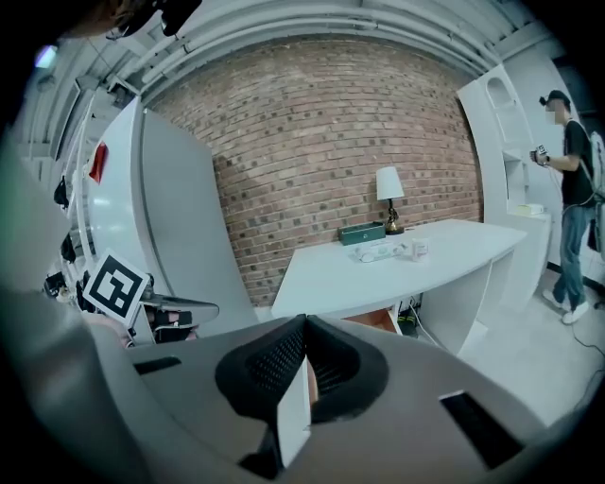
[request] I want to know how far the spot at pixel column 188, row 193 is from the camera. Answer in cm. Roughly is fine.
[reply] It's roughly 53 centimeters from the lens.
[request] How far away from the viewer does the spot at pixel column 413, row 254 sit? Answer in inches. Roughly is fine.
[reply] That's 16 inches.
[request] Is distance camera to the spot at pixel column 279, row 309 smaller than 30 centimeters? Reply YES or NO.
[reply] NO
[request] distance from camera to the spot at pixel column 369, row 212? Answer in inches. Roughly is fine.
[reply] Maybe 35 inches.
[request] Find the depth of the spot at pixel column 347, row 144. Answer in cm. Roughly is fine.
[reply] Somewhere near 80 centimeters.
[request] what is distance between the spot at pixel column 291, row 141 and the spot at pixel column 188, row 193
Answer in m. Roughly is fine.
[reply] 0.67 meters or so.
